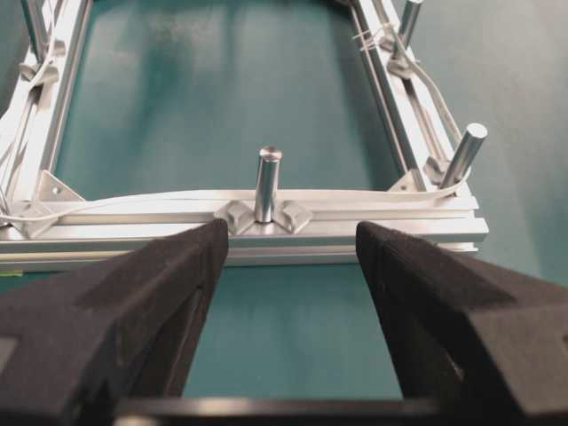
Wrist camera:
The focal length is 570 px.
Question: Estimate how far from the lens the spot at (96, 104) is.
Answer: around 41.9 centimetres

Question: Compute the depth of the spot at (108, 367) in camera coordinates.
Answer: around 8.5 centimetres

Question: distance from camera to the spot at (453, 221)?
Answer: around 34.4 centimetres

